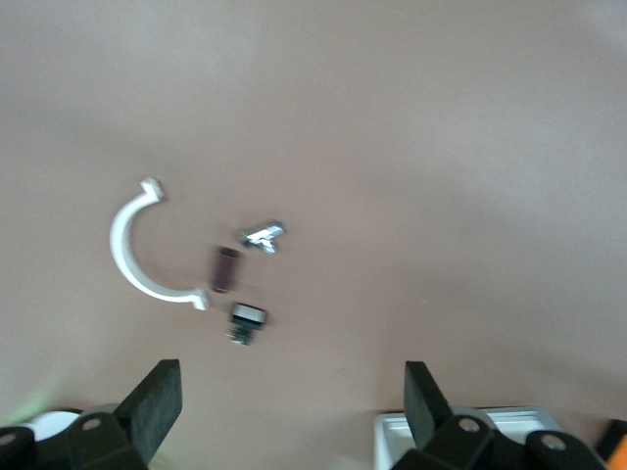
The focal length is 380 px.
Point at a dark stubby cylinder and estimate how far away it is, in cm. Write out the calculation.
Pixel: (225, 269)
Endpoints: (219, 293), (229, 248)
Size in the image = √((229 − 219)² + (293 − 248)²) = 46 px
Physical size ≈ 6.8 cm
Distance = focal length × physical size ÷ size in the image = 380 × 6.8 ÷ 46 = 56.2 cm
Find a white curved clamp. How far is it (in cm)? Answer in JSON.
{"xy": [120, 239], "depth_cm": 53.2}
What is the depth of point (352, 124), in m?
0.50
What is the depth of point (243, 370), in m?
0.62
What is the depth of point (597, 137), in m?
0.51
